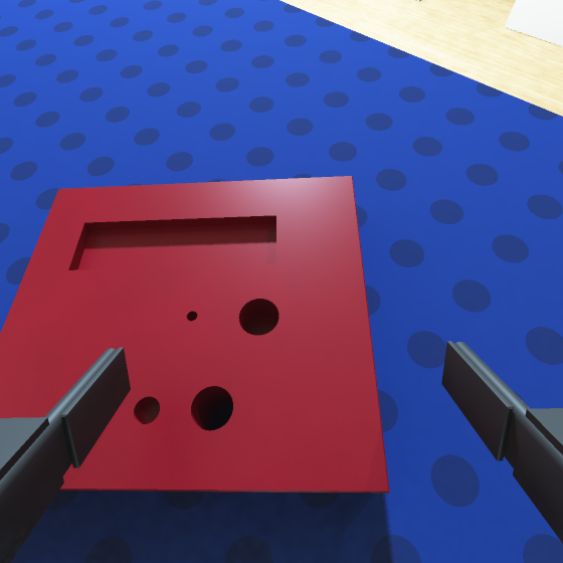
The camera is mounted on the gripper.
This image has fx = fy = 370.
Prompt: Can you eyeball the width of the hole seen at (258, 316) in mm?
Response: ~17 millimeters

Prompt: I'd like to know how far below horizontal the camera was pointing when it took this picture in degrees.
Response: ~60 deg

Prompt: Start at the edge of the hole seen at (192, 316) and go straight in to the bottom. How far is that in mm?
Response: ~5 millimeters

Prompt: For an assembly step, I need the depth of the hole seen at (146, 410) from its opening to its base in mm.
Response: ~6 millimeters

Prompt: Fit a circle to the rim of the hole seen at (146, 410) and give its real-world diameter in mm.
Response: ~10 millimeters

